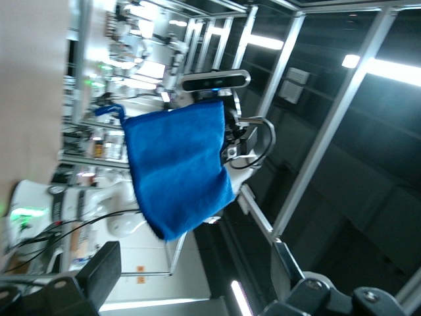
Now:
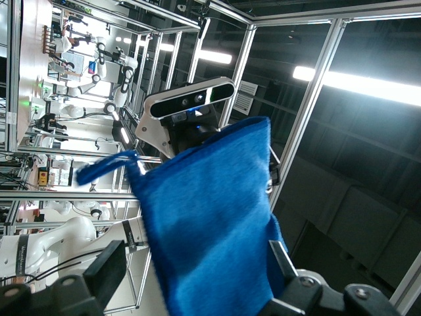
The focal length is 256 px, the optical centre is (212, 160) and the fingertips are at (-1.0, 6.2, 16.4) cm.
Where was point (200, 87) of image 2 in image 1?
[219, 75]
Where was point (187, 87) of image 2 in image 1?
[212, 73]
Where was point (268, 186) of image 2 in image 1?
[228, 151]
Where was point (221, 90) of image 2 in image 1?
[235, 79]
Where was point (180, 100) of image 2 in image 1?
[203, 81]
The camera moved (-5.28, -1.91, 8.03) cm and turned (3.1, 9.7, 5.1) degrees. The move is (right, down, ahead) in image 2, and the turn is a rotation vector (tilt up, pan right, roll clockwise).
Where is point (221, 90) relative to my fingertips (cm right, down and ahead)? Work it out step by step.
In image 1: (235, 79)
Lens distortion: small
With the camera's turn undone = (235, 79) rotated by (-3.1, -9.7, -5.1) degrees = (185, 94)
Shift in x = 185 - 221 = -36 px
Pixels from centre = 185 - 212 = -27 px
Depth = (focal length * move right - pixels from centre * move ahead) / shift = (256 * (-5.28) - (-27) * 8.03) / (-36) = (-1351.68 - (-216.81)) / (-36) = -1134.87 / (-36) = 31.5 cm
Right of the camera = (x - centre x) * depth / focal length = (221 - 212) * 31.5 / 256 = 1.1 cm
Down from the camera = (y - centre y) * depth / focal length = (90 - 160) * 31.5 / 256 = -8.6 cm
From the fingertips = (right, down, depth) - fingertips = (1.1, -8.6, 31.5) - (-1.0, 6.2, 16.4) = (2.1, -14.8, 15.1) cm
Between the fingers? no
